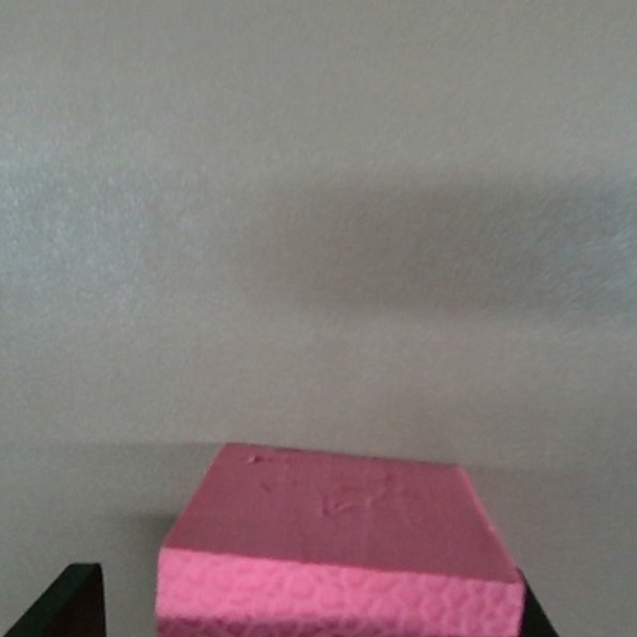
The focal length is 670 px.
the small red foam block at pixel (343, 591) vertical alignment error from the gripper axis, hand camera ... Up 1.1 inches.
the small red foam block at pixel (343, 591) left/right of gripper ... Right.
